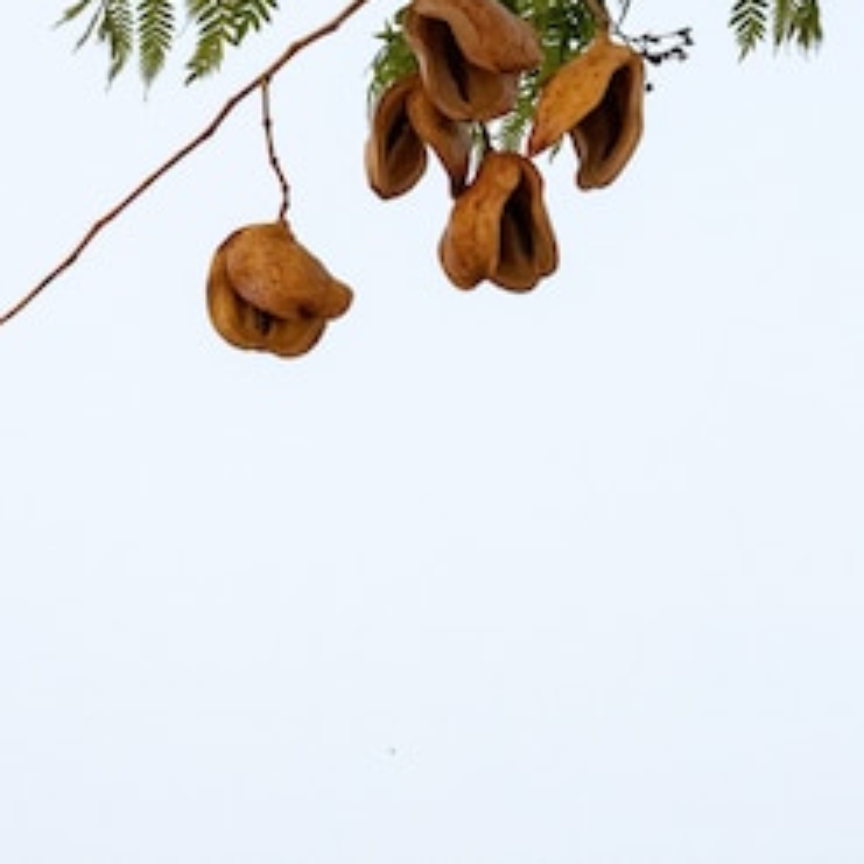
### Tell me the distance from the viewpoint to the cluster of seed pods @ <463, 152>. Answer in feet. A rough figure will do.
approx. 6 ft

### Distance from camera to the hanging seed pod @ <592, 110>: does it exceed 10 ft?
nope

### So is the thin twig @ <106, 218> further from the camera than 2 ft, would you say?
yep

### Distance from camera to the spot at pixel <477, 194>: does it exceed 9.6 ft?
nope

